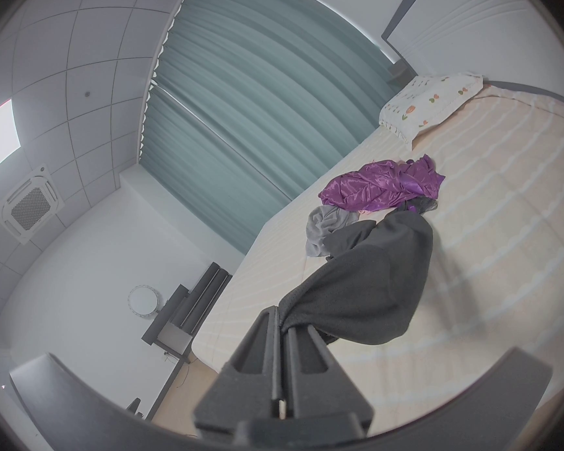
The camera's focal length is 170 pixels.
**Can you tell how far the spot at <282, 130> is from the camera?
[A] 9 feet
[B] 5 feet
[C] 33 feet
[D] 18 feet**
[B]

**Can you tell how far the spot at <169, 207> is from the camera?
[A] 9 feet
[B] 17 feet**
[A]

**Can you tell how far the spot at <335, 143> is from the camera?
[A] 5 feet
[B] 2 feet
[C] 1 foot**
[A]

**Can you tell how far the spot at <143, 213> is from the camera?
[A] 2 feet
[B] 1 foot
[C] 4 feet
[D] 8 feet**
[D]

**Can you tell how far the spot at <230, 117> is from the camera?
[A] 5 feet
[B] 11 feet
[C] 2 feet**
[A]

